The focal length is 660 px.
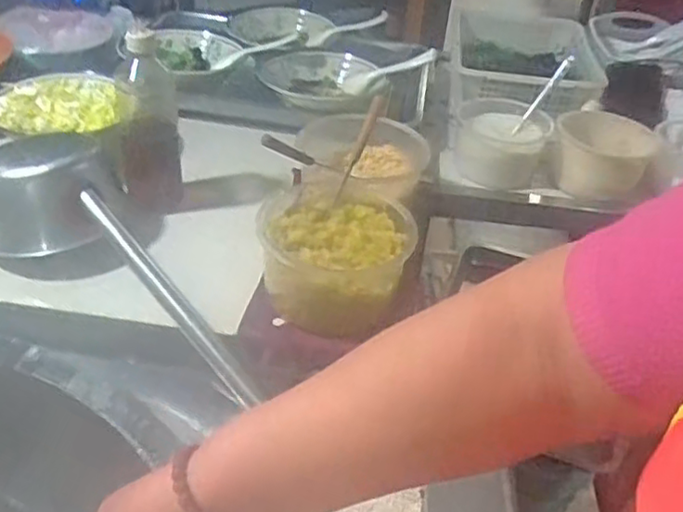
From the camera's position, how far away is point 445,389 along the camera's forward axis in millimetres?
335

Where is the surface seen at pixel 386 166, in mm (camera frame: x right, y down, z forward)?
(57, -114, 844)

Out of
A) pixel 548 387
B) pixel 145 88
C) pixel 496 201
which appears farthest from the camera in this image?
pixel 496 201

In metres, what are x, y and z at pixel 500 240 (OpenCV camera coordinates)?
(0.368, -0.035, 1.538)

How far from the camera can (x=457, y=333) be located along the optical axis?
0.338m

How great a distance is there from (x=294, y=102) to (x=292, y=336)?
0.425m

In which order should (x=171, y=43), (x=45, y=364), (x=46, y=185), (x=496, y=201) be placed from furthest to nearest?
(x=171, y=43), (x=496, y=201), (x=46, y=185), (x=45, y=364)

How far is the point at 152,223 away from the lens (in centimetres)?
75.5

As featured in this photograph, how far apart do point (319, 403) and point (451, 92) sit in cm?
83.9

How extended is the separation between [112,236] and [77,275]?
6.2cm

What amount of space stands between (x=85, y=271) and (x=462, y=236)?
109.7 cm

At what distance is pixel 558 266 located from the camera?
1.094 ft

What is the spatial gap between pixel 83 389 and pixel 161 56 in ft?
2.013

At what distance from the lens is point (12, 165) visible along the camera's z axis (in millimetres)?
655

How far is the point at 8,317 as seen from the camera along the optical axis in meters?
0.652

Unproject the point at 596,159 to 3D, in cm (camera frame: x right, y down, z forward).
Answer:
(33.8, -12.9, 88.4)

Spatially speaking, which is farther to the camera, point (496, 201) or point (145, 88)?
point (496, 201)

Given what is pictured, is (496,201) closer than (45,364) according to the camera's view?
No

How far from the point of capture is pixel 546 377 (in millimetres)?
316

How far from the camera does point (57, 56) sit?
3.280 feet

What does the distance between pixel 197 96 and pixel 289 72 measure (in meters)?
0.154

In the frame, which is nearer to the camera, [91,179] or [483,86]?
[91,179]

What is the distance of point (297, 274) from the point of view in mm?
603
